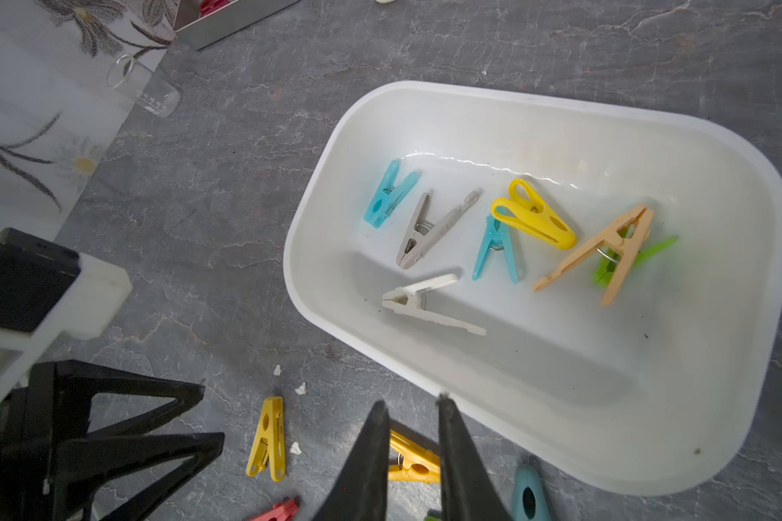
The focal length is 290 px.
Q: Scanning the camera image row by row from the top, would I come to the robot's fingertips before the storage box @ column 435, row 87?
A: no
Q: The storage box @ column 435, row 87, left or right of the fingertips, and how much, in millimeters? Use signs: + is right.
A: +17
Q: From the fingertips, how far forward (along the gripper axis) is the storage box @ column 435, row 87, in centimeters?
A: 15
